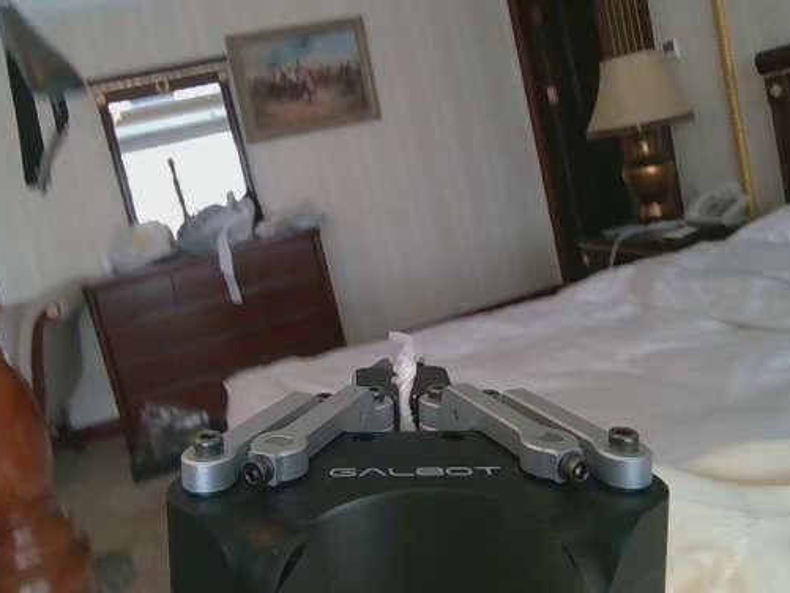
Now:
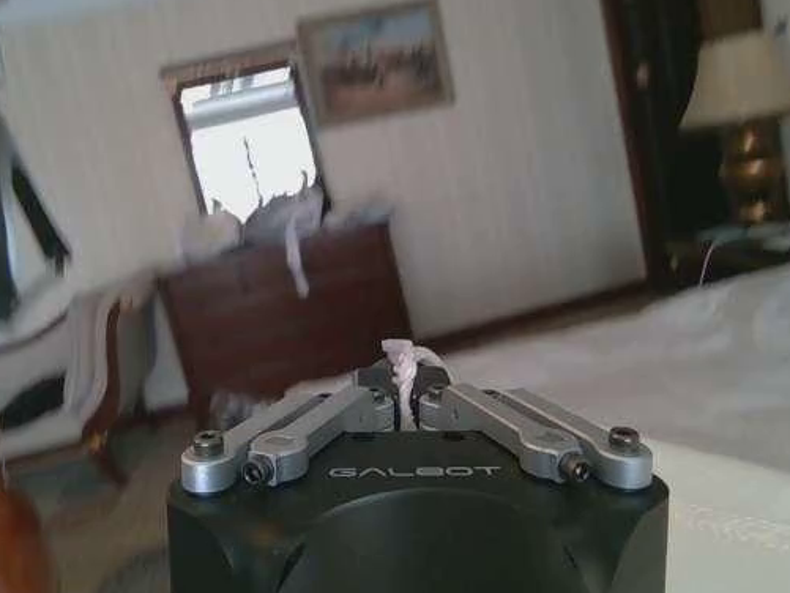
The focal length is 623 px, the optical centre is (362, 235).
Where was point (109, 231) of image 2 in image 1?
[32, 244]
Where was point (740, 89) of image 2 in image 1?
[636, 99]
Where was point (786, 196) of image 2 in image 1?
[678, 195]
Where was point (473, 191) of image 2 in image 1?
[400, 203]
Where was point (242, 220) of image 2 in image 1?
[172, 229]
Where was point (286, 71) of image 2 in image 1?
[216, 86]
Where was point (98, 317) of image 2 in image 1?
[22, 329]
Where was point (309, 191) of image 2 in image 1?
[241, 202]
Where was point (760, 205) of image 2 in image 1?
[657, 205]
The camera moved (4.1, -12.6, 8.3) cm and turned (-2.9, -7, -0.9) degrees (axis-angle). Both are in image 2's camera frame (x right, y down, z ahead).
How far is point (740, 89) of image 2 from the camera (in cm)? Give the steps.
Match in image 1: (636, 99)
Lens distortion: small
Corrected for the turn = (636, 99) rotated by (2.9, 7, 0.9) degrees = (739, 61)
Disparity in y = 61 - 89 = -28 px
Pixels from centre = 61 - 235 = -174 px
Depth = (focal length * move down - pixels from centre * move ahead) / disparity = (623 * (-12.6) - (-174) * 8.3) / (-28) = (-7849.8 - (-1444.2)) / (-28) = -6405.6 / (-28) = 228.8 cm
